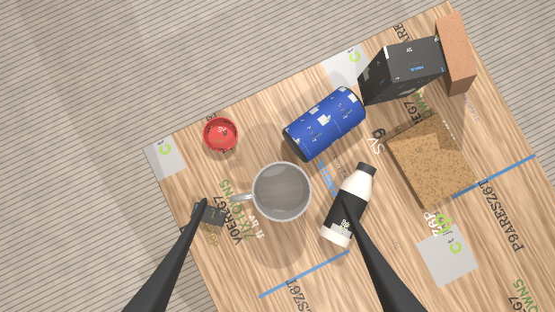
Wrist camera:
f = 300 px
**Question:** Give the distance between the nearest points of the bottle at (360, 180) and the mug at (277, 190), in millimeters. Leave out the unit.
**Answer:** 43

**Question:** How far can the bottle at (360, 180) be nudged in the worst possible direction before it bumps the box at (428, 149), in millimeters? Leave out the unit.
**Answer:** 40

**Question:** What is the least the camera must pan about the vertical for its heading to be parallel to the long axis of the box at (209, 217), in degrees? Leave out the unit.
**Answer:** 78

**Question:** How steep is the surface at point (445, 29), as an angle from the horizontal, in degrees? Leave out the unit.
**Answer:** 29

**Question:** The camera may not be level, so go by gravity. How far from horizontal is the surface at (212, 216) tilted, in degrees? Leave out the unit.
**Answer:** 0

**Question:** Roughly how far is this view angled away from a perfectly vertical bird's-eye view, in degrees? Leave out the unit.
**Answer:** 4

